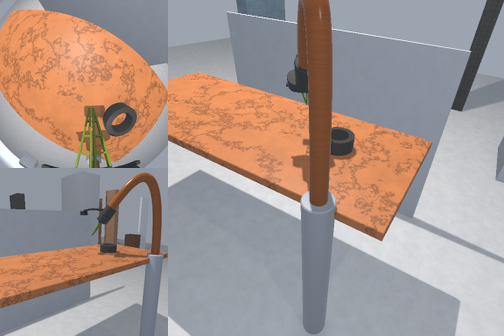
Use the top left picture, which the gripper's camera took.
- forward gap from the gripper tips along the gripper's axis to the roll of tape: 1.0 centimetres
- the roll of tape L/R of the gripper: Right
